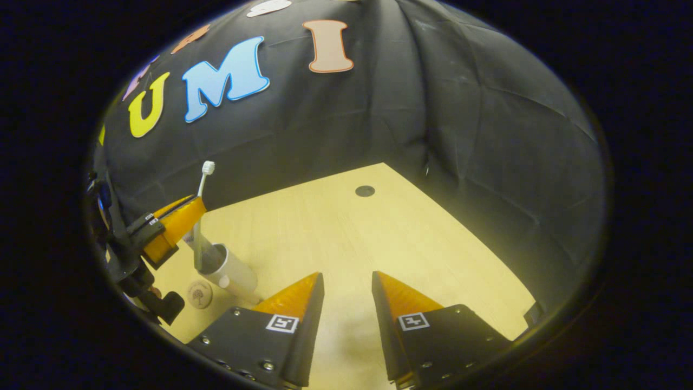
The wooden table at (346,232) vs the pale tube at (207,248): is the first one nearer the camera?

Nope.

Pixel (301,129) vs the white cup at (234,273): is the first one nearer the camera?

Nope.

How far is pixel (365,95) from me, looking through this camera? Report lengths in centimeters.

51.6 cm.

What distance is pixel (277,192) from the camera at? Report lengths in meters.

0.552 m.

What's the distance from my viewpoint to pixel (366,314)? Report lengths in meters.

0.212 m.

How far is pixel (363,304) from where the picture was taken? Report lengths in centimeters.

22.9 cm.

